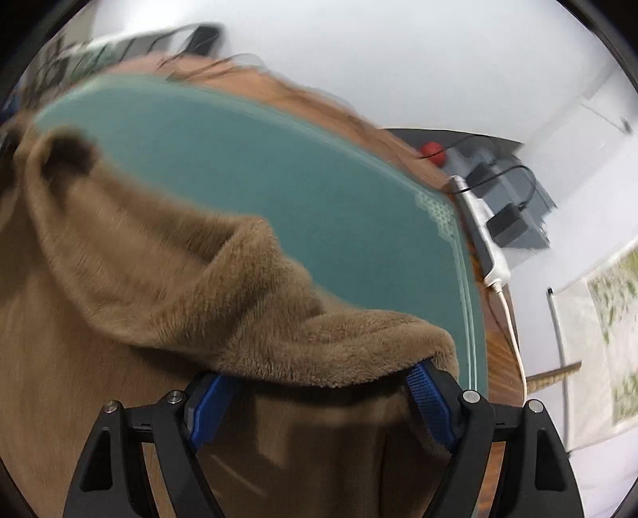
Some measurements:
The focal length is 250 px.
The range from the camera to the spot at pixel (x=464, y=126) is 1294 millimeters.
Seen from the camera, the spot at pixel (x=227, y=338) lies at a depth of 91 millimeters.
Looking at the spot at pixel (x=473, y=134) and the spot at pixel (x=483, y=278), what sits nearer the lens is the spot at pixel (x=483, y=278).
